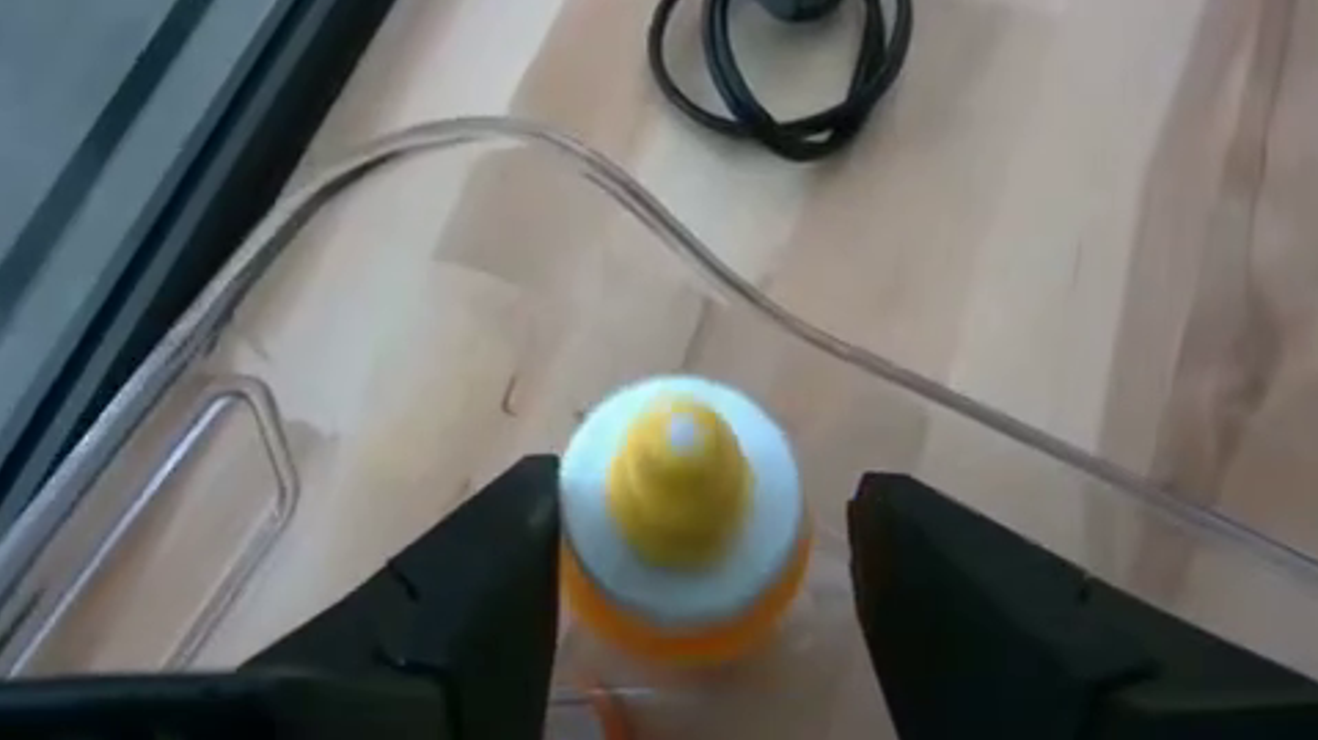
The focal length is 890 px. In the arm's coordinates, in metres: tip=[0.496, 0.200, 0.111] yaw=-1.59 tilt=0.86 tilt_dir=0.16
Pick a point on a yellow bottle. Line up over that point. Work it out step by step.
Yellow bottle: at (686, 551)
Spot straight below the gripper: (717, 499)
Offset right in the image: about -0.004 m
Offset up in the image: about -0.006 m
Image right, in the arm's axes = (cos(yaw), sin(yaw)) = (cos(-1.59), sin(-1.59)) = (-0.019, -1.000)
Image up, in the arm's axes = (-sin(yaw), cos(yaw)) = (1.000, -0.019)
Move = offset right * image right + offset up * image up = -0.004 * (-0.019, -1.000) + (-0.006) * (1.000, -0.019) = (-0.006, 0.004) m
Goal = tip + move = (0.496, 0.200) + (-0.006, 0.004) = (0.490, 0.204) m
Distance to move = sqrt((-0.006)^2 + 0.004^2) = 0.007 m
Lined up before the move (within 0.02 m)? 0.007 < 0.02, so yes
